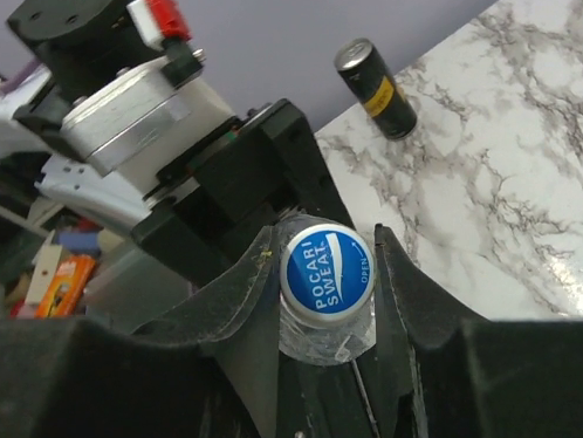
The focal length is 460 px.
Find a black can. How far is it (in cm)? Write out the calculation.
Pixel: (362, 68)
Opposite edges: (360, 100), (393, 78)
Apparent size = √((393 - 360)² + (100 - 78)²) = 40 px
True size ≈ 5.1 cm
Distance = focal length · true size / apparent size = 460 · 5.1 / 40 = 58.6 cm
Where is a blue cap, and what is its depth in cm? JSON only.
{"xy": [328, 261], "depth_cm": 11.1}
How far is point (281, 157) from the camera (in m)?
0.228
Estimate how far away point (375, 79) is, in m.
0.570
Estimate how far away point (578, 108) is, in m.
0.526
